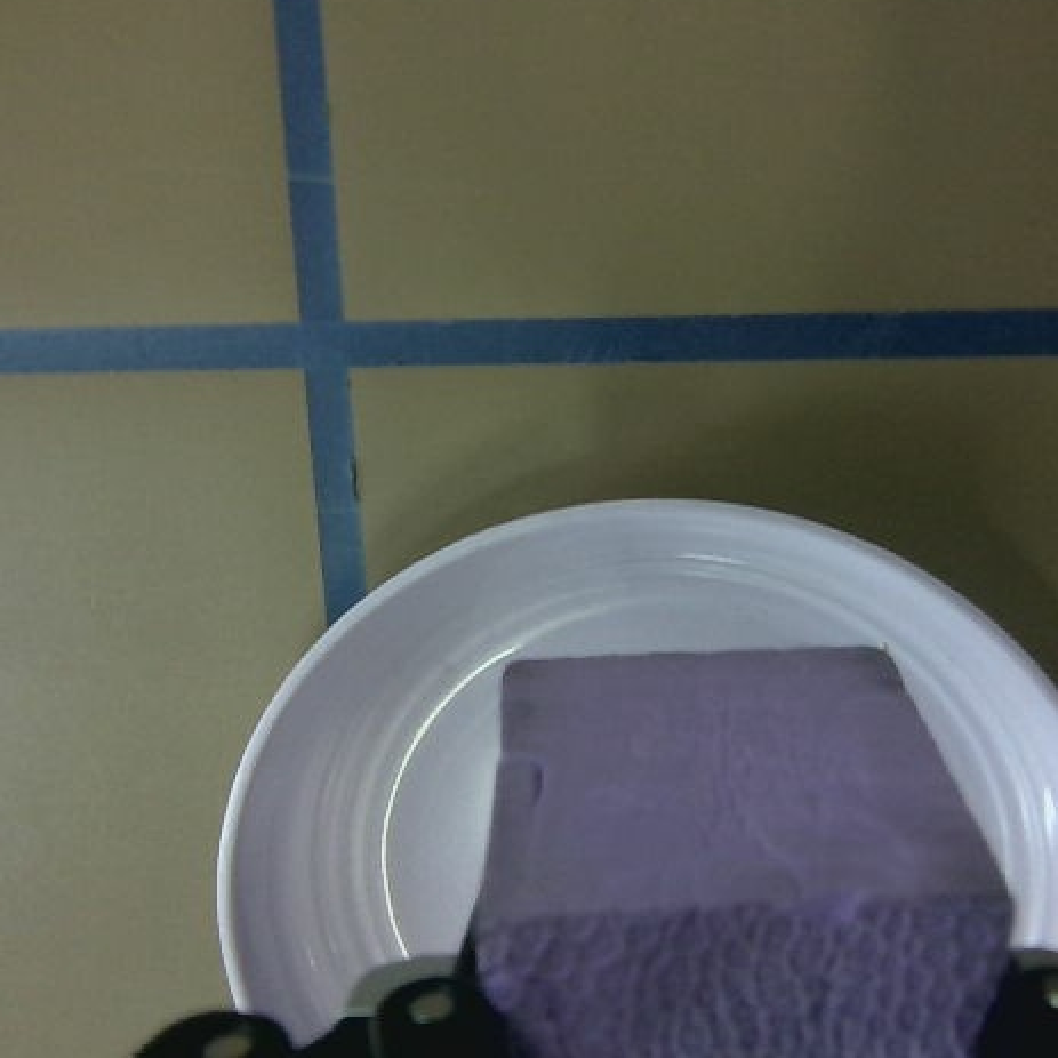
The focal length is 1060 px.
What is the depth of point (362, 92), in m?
0.218
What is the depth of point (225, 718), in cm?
25.3
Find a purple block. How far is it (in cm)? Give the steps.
Pixel: (741, 869)
Edge pixels: (490, 855), (990, 855)
Apparent size = 990 - 490 = 500 px
True size ~ 5.5 cm
Distance from the camera = focal length * true size / apparent size = 1060 * 5.5 / 500 = 11.7 cm
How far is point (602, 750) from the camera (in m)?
0.133
